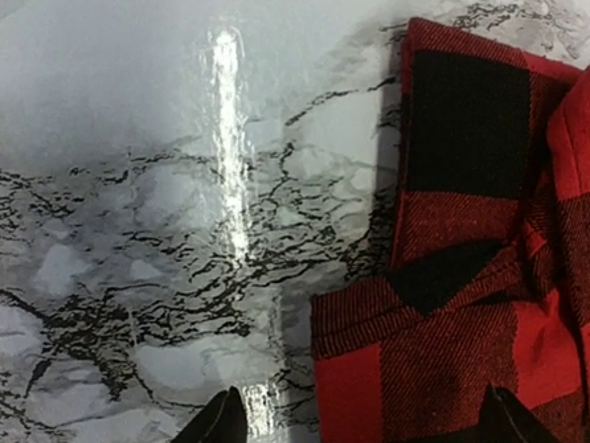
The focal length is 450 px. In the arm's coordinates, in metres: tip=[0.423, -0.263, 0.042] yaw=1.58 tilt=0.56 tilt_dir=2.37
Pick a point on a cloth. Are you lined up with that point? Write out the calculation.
Cloth: pixel (543, 339)
Spot straight below the gripper: (349, 398)
Gap right in the picture ~ 0.057 m
Gap up in the picture ~ 0.006 m
Picture right, in the arm's axes = (cos(yaw), sin(yaw)) = (cos(1.58), sin(1.58)) = (-0.009, 1.000)
Picture up, in the arm's axes = (-sin(yaw), cos(yaw)) = (-1.000, -0.009)
Move = gap right * picture right + gap up * picture up = 0.057 * (-0.009, 1.000) + 0.006 * (-1.000, -0.009) = (-0.007, 0.057) m
Target = tip + move = (0.423, -0.263) + (-0.007, 0.057) = (0.416, -0.206) m
Length of the move = sqrt((-0.007)**2 + 0.057**2) = 0.057 m
Lined up (within 0.02 m)? 0.057 >= 0.02, so no
